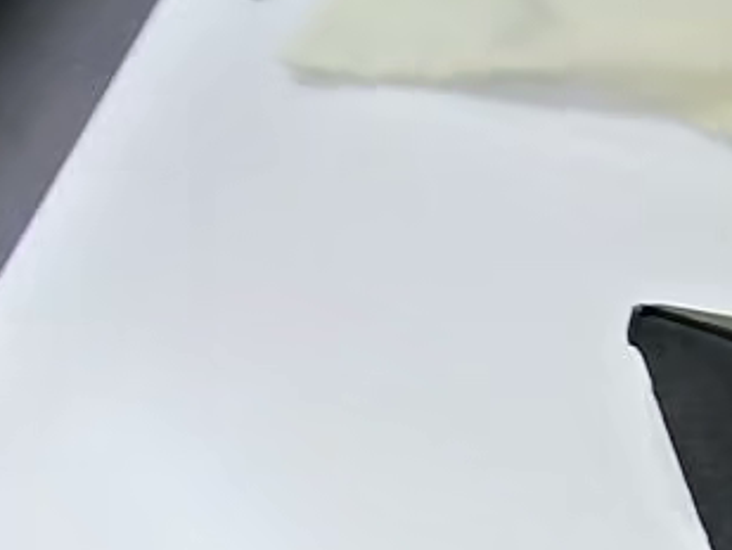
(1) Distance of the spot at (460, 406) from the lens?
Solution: 20.6cm from the camera.
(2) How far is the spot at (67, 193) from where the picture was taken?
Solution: Approximately 55.4cm.
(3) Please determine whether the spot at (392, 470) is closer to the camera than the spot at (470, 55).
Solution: yep
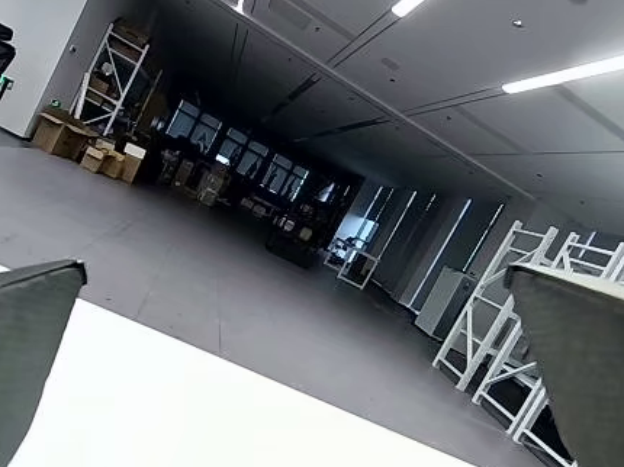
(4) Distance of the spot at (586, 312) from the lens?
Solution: 7.1cm from the camera.
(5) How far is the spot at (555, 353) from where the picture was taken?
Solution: Approximately 8.1cm.
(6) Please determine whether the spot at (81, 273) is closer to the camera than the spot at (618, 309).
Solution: nope
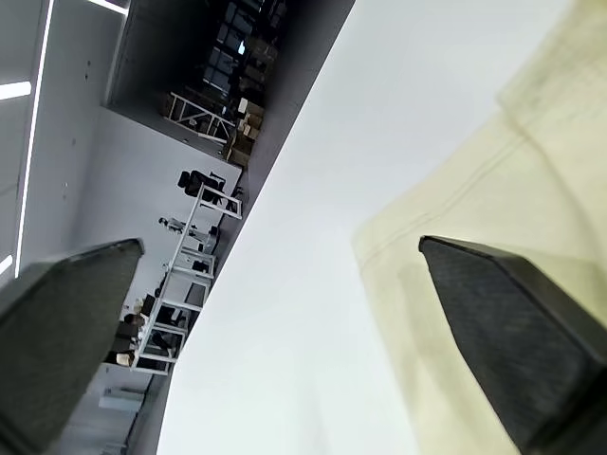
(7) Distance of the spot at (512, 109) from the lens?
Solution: 10.5cm from the camera.
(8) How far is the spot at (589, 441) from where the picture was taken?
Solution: Approximately 4.4cm.
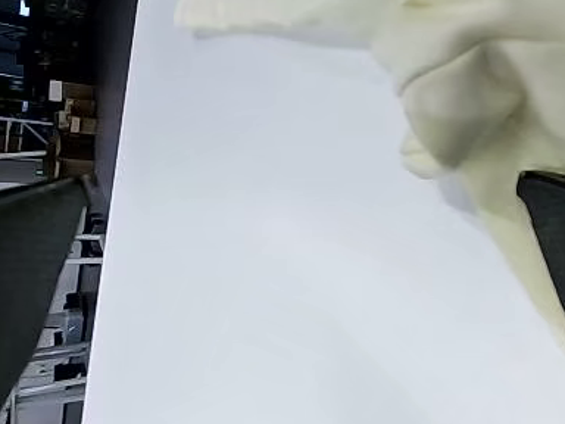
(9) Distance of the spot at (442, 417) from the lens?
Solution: 12.2cm from the camera.
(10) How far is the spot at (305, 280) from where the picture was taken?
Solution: Approximately 18.3cm.
